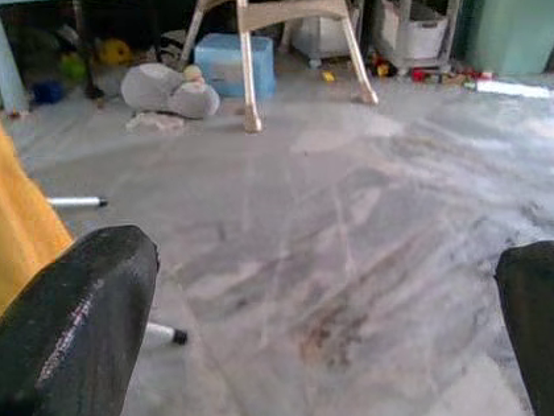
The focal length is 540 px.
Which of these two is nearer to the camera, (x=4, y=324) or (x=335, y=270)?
(x=4, y=324)

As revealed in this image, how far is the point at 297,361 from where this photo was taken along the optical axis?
3.558 ft

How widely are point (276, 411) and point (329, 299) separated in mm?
328

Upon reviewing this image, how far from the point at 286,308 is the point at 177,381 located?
303 millimetres

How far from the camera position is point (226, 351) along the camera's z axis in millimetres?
1094

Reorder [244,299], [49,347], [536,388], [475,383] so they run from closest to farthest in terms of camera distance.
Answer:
[49,347] → [536,388] → [475,383] → [244,299]

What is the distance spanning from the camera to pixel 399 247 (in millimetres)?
1412

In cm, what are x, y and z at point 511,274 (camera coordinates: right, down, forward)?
(4.4, 1.3, 10.0)

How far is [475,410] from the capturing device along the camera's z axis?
101.3 cm

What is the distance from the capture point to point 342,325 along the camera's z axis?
1.17m

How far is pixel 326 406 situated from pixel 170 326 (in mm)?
377

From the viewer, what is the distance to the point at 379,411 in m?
1.00

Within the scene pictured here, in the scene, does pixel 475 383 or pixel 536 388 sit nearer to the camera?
pixel 536 388

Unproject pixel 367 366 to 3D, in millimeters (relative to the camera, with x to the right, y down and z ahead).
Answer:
(186, 328, 1082)

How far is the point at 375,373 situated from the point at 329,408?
134 mm

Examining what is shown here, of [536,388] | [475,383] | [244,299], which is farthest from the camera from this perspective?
[244,299]

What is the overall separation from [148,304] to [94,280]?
2.5 centimetres

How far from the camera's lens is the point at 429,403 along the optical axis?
3.341 feet

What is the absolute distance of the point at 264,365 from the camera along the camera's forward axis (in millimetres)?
1071

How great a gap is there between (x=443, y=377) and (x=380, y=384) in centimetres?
13.7

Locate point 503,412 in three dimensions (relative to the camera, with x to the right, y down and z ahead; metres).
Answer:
(0.438, 0.397, 1.012)

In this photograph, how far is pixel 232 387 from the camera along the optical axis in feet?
3.36
